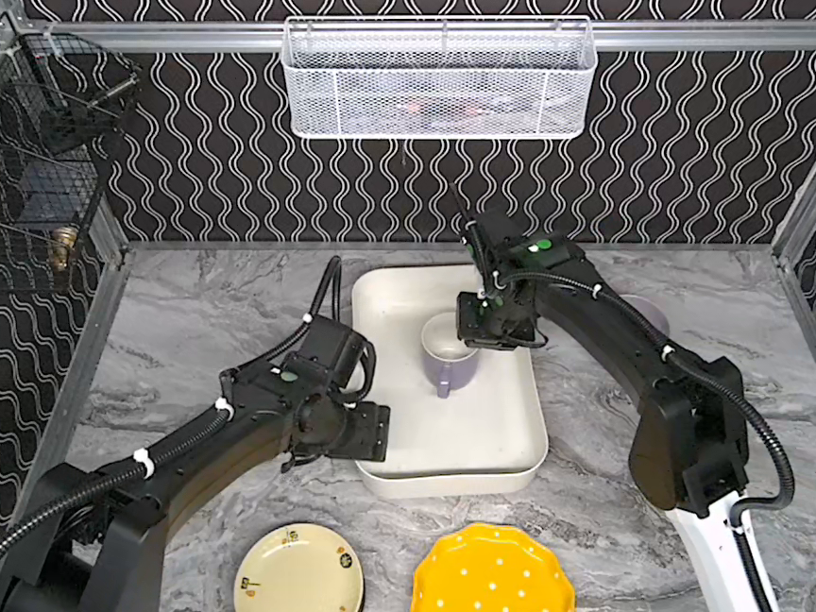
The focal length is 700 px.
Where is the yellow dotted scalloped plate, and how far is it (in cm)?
(500, 584), 85.9 cm
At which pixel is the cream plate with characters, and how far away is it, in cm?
(295, 570), 85.5 cm
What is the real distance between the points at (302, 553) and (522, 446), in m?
0.333
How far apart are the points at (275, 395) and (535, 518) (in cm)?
45.1
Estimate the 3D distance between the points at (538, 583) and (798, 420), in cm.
46.5
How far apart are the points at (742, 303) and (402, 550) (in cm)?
69.8
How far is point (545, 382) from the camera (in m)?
1.059
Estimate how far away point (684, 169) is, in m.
1.149
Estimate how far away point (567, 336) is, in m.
0.710
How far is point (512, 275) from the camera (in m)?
0.739
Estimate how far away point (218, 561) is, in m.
0.885
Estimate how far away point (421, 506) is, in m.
0.931
